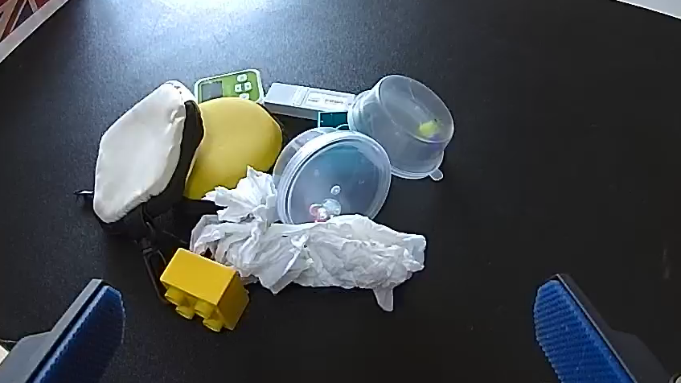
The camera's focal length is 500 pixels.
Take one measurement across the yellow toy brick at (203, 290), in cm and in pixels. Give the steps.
Actual span ≈ 4.2 cm
Endpoints: (162, 271), (244, 310)
Apparent span = √((244 − 162)² + (310 − 271)²) = 91 px
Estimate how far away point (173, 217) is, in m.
0.27
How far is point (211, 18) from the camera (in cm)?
40.5
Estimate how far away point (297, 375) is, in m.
0.21
